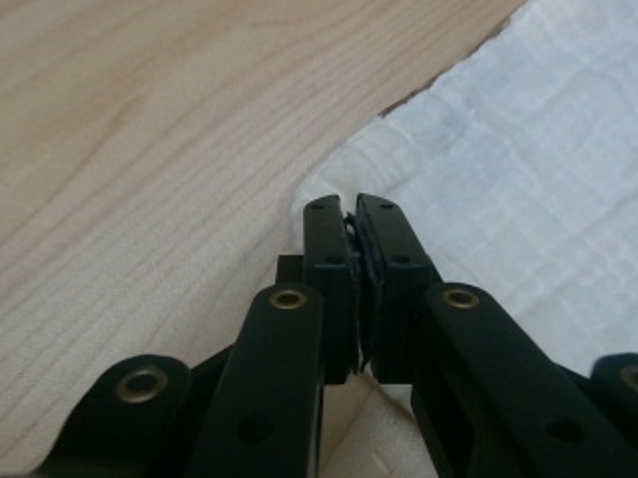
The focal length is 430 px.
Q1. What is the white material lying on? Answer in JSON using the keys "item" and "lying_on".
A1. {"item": "white cloth", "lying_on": "light wood-grain surface"}

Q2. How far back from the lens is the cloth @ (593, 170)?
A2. around 5 inches

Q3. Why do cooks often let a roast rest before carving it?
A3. So it keeps more of its juices

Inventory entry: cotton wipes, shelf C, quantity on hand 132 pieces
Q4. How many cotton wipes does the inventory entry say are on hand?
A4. The entry lists 132 pieces on hand.

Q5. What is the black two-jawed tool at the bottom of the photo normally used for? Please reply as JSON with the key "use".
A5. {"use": "gripping and holding objects"}

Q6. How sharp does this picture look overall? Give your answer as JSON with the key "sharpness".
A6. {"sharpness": "somewhat soft and grainy"}

